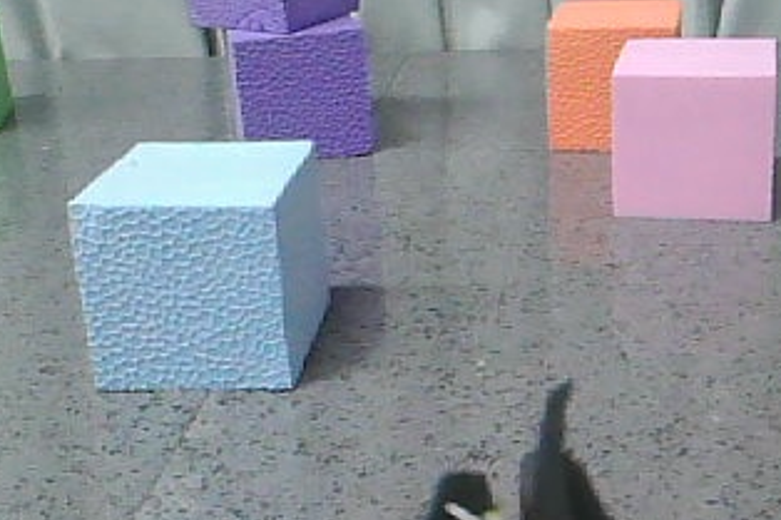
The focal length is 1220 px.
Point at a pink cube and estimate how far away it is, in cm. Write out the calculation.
Position in the image: (690, 100)
Opposite edges: (693, 41), (693, 217)
Apparent size = 217 − 41 = 176 px
True size ≈ 7.3 cm
Depth = focal length × true size ÷ apparent size = 1220 × 7.3 ÷ 176 = 50.6 cm
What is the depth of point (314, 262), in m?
0.399
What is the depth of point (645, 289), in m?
0.422
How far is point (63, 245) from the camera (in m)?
0.484
